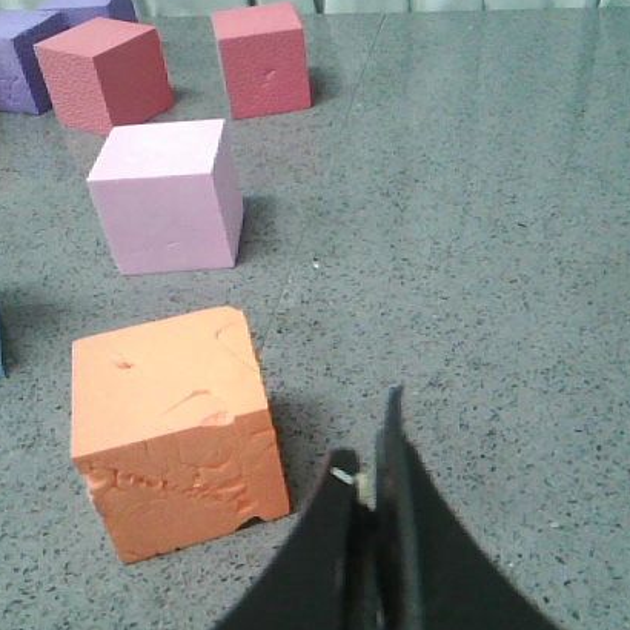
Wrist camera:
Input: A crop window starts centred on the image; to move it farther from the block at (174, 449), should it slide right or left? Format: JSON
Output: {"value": "right"}
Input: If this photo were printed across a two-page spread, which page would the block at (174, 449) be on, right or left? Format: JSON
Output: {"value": "left"}
